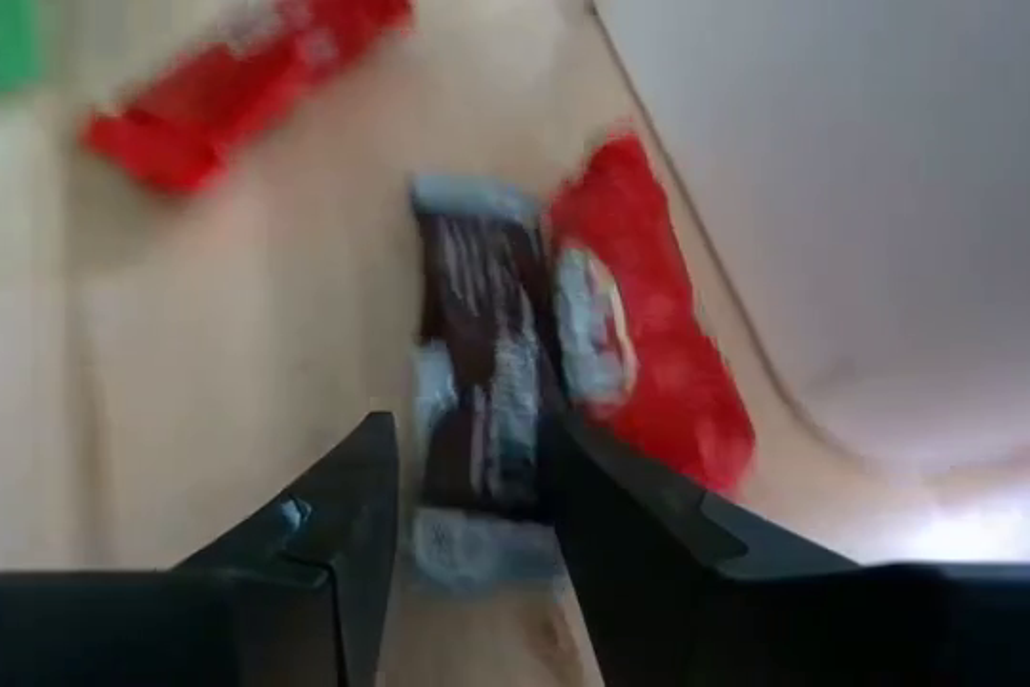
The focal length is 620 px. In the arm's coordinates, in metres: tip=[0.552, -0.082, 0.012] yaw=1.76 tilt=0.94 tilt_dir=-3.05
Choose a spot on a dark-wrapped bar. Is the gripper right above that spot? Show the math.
Dark-wrapped bar: at (477, 382)
Spot straight below the gripper: (486, 443)
Error right in the picture ≈ -0.002 m
Error up in the picture ≈ 0.010 m
Picture right, in the arm's axes = (cos(yaw), sin(yaw)) = (cos(1.76), sin(1.76)) = (-0.188, 0.982)
Picture up, in the arm's axes = (-sin(yaw), cos(yaw)) = (-0.982, -0.188)
Move = error right × picture right + error up × picture up = -0.002 × (-0.188, 0.982) + 0.010 × (-0.982, -0.188) = (-0.009, -0.004) m
Goal = tip + move = (0.552, -0.082) + (-0.009, -0.004) = (0.543, -0.086) m
Distance to move = √((-0.009)² + (-0.004)²) = 0.010 m
Lined up (within 0.02 m)? 0.010 < 0.02, so yes
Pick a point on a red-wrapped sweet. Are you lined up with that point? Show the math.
Red-wrapped sweet: at (643, 327)
Spot straight below the gripper: (486, 443)
Error right in the picture ≈ 0.030 m
Error up in the picture ≈ 0.022 m
Picture right, in the arm's axes = (cos(yaw), sin(yaw)) = (cos(1.76), sin(1.76)) = (-0.188, 0.982)
Picture up, in the arm's axes = (-sin(yaw), cos(yaw)) = (-0.982, -0.188)
Move = error right × picture right + error up × picture up = 0.030 × (-0.188, 0.982) + 0.022 × (-0.982, -0.188) = (-0.027, 0.025) m
Goal = tip + move = (0.552, -0.082) + (-0.027, 0.025) = (0.525, -0.057) m
Distance to move = √((-0.027)² + 0.025²) = 0.037 m
Lined up (within 0.02 m)? 0.037 ≥ 0.02, so no
